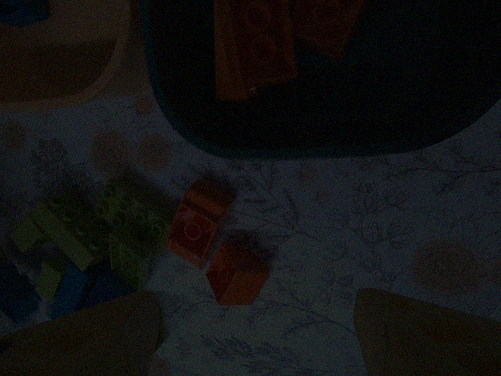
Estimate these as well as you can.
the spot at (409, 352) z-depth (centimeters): 6.3
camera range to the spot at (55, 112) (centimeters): 25.9
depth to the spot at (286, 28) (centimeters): 15.6
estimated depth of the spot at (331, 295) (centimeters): 22.1
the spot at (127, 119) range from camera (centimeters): 24.0
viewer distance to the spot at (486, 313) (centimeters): 19.4
